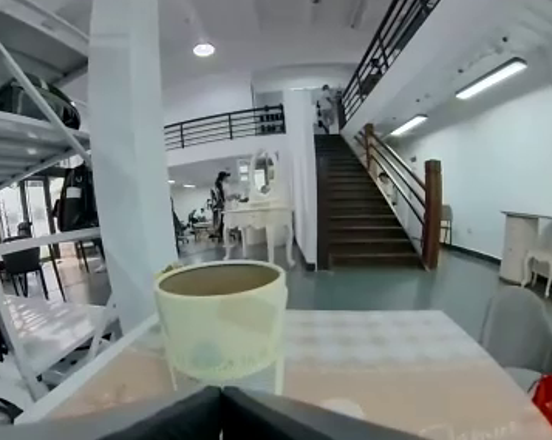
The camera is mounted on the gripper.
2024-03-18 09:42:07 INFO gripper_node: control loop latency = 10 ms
Prompt: Is distance camera to the point at pixel (223, 317) smaller than 30 cm? Yes or no?
Response: yes

Prompt: How far does the camera sit from the spot at (353, 229)?
Response: Somewhere near 335.7 cm.

Prompt: Give an estimate of the distance between the point at pixel (223, 317) and the white rack at pixel (47, 329).
Response: About 110.0 cm, straight-line.

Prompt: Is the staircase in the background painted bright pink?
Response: No, the staircase is dark brown.

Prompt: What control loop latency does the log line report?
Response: 10 ms

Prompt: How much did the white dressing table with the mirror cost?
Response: Can't tell from the photo.

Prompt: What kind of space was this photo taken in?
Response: It was taken in a large indoor room with white walls and an upper level.

